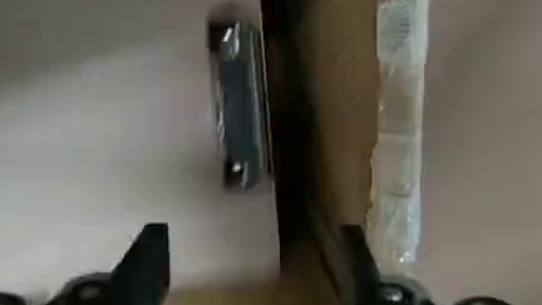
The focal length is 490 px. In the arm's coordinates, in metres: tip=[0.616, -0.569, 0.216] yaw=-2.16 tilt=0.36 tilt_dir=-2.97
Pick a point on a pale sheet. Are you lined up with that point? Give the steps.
Pale sheet: pixel (43, 96)
Spot straight below the gripper: (215, 102)
Gap right in the picture ≈ -0.087 m
Gap up in the picture ≈ 0.010 m
Picture right, in the arm's axes = (cos(yaw), sin(yaw)) = (cos(-2.16), sin(-2.16)) = (-0.556, -0.831)
Picture up, in the arm's axes = (-sin(yaw), cos(yaw)) = (0.831, -0.556)
Move = gap right × picture right + gap up × picture up = -0.087 × (-0.556, -0.831) + 0.010 × (0.831, -0.556) = (0.057, 0.067) m
New position = tip + move = (0.616, -0.569) + (0.057, 0.067) = (0.673, -0.502) m
Distance to move = √(0.057² + 0.067²) = 0.088 m
Lined up (within 0.02 m)? 0.088 ≥ 0.02, so no
